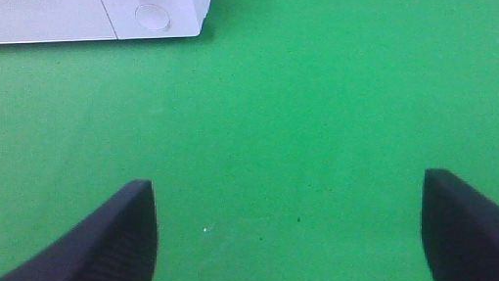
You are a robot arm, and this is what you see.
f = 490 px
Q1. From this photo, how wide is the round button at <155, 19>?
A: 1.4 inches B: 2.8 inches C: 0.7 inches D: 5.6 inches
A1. A

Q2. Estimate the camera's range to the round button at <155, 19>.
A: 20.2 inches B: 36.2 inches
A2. A

